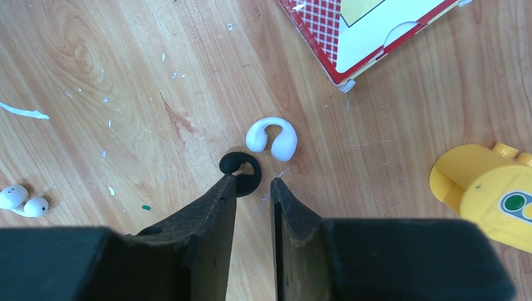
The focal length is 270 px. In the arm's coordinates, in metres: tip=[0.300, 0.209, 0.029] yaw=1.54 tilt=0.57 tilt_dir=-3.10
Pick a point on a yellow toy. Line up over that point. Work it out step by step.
Yellow toy: at (481, 179)
Going straight down, the gripper lands at: (254, 173)
Offset right in the picture ≈ 0.106 m
Offset up in the picture ≈ 0.011 m (as if seen from straight overhead; perspective puts the point's pixel below the landing spot)
Picture right, in the arm's axes = (cos(yaw), sin(yaw)) = (cos(1.54), sin(1.54)) = (0.031, 1.000)
Picture up, in the arm's axes = (-sin(yaw), cos(yaw)) = (-1.000, 0.031)
Move = offset right × picture right + offset up × picture up = 0.106 × (0.031, 1.000) + 0.011 × (-1.000, 0.031) = (-0.008, 0.106) m
New position = tip + move = (0.300, 0.209) + (-0.008, 0.106) = (0.292, 0.315) m
Distance to move = √((-0.008)² + 0.106²) = 0.106 m
Lined up already (within 0.02 m)? 0.106 ≥ 0.02, so no
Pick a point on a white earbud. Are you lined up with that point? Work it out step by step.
White earbud: at (14, 194)
Going straight down, the gripper lands at: (254, 173)
Offset right in the picture ≈ -0.157 m
Offset up in the picture ≈ -0.016 m
Picture right, in the arm's axes = (cos(yaw), sin(yaw)) = (cos(1.54), sin(1.54)) = (0.031, 1.000)
Picture up, in the arm's axes = (-sin(yaw), cos(yaw)) = (-1.000, 0.031)
Move = offset right × picture right + offset up × picture up = -0.157 × (0.031, 1.000) + (-0.016) × (-1.000, 0.031) = (0.011, -0.157) m
New position = tip + move = (0.300, 0.209) + (0.011, -0.157) = (0.311, 0.052) m
Distance to move = √(0.011² + (-0.157)²) = 0.157 m
Lined up (within 0.02 m)? 0.157 ≥ 0.02, so no
